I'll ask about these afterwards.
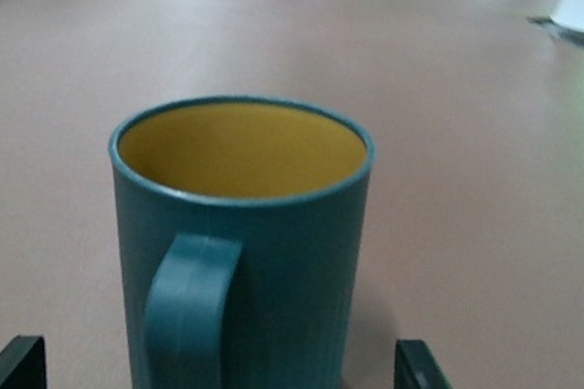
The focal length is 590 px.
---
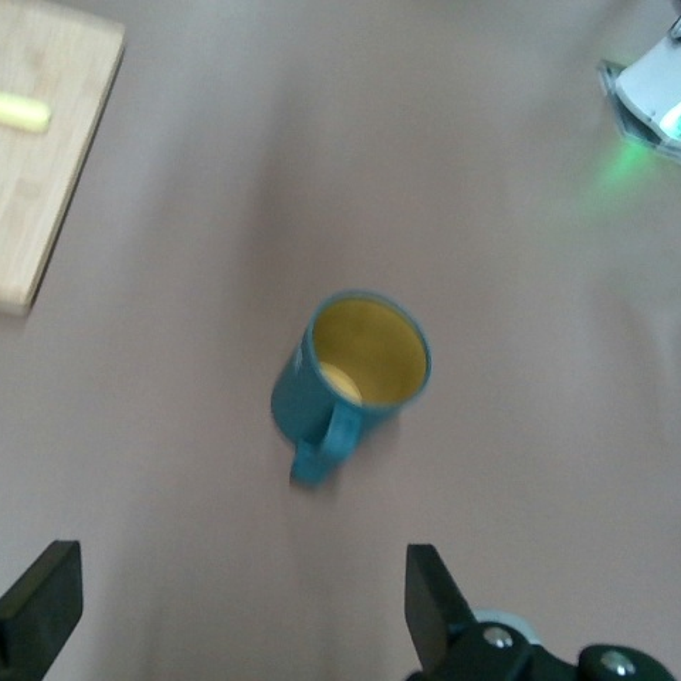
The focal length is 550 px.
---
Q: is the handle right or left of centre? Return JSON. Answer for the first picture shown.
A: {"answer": "left"}
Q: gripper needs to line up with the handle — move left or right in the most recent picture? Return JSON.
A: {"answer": "left"}
